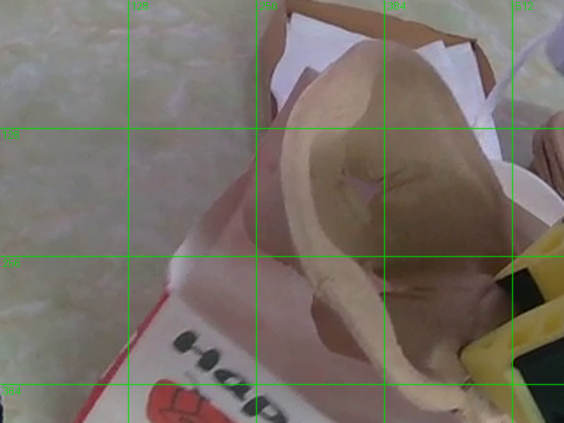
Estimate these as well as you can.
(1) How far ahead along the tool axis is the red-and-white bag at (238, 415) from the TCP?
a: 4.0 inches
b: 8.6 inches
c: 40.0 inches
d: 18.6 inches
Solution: a
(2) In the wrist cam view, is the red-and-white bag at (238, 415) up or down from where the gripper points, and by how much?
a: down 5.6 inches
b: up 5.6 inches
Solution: a
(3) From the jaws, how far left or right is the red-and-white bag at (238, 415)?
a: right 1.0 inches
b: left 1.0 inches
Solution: b
